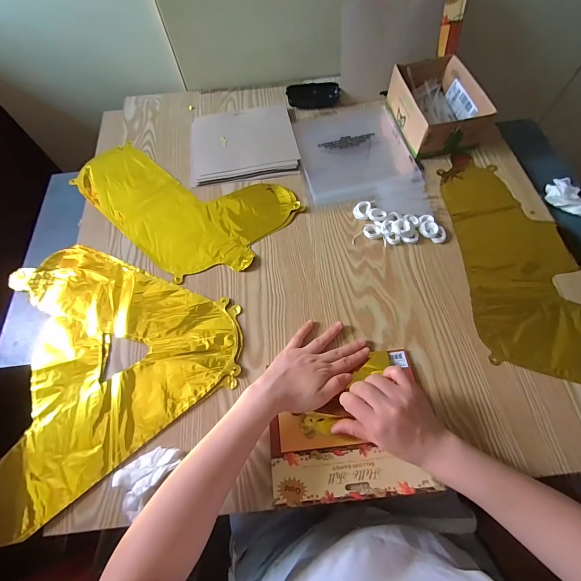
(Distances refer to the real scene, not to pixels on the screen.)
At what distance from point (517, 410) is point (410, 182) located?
39.2 centimetres

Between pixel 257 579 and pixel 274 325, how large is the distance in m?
0.362

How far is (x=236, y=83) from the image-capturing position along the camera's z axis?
76.0 centimetres

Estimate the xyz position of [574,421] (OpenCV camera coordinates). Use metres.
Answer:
(0.350, 0.161, 0.385)

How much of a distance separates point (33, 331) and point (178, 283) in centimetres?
23.7

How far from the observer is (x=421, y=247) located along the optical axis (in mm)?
503

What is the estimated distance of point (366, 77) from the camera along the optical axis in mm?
649

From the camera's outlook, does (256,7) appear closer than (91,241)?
No

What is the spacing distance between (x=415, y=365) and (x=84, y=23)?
1087mm

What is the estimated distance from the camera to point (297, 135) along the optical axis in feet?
2.062

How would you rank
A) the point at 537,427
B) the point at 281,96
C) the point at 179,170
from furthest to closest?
the point at 281,96 → the point at 179,170 → the point at 537,427

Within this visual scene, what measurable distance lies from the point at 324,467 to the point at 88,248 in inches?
19.84

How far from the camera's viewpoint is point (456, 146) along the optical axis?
582 millimetres

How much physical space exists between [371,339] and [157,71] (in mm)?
945

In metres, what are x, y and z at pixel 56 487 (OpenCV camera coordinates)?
(-0.285, 0.240, 0.380)

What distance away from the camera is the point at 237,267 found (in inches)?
19.81

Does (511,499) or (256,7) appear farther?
(256,7)

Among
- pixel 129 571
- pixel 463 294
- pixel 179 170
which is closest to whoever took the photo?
pixel 129 571

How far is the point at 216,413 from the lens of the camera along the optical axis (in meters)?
0.409

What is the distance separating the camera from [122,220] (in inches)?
22.08

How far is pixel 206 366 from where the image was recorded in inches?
16.91

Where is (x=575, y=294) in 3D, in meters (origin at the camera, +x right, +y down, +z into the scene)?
(0.417, 0.006, 0.455)

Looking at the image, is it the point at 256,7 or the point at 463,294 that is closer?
the point at 463,294
